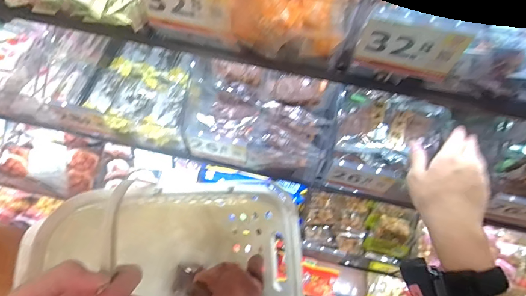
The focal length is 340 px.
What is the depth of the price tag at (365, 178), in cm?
50.8
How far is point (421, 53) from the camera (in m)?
0.32
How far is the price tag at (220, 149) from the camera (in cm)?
51.6
